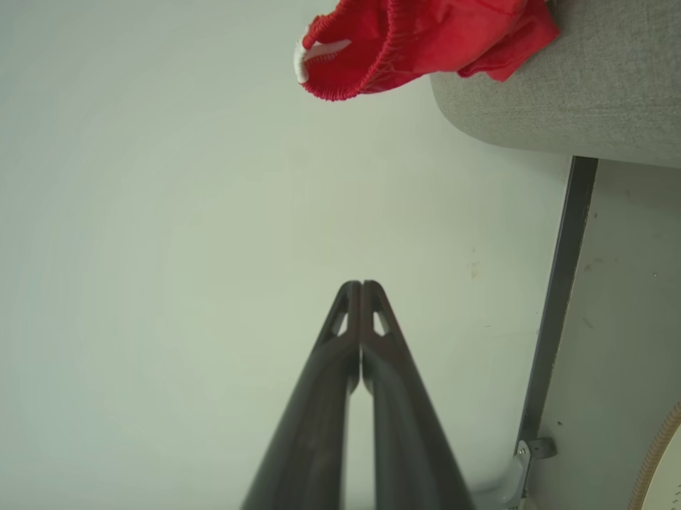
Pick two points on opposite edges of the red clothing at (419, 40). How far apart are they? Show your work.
Actual span: about 13.4 cm
Opposite edges: (296, 55), (554, 24)
Span in pixels = sqrt((554 - 296)^2 + (55 - 24)^2) = 260 px
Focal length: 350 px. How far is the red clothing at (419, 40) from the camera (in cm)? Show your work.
Distance = focal length * actual span / span in pixels = 350 * 13.4 / 260 = 18.0 cm
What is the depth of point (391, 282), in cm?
62.6
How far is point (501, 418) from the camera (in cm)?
82.7
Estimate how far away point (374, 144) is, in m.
0.519
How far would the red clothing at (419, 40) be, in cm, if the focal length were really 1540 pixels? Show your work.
Distance = focal length * actual span / span in pixels = 1540 * 13.4 / 260 = 79.4 cm
